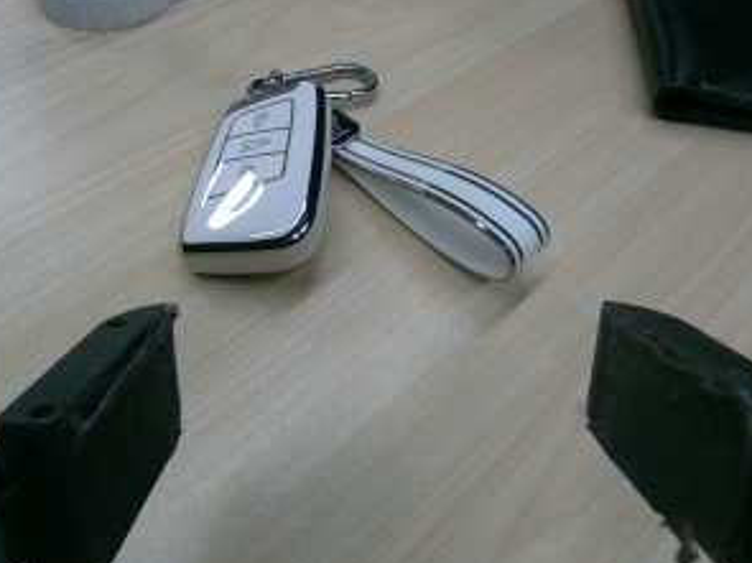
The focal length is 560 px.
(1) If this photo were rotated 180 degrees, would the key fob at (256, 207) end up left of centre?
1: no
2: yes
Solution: 1
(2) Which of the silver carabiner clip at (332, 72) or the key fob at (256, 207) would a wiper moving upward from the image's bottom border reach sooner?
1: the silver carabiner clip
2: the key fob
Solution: 2
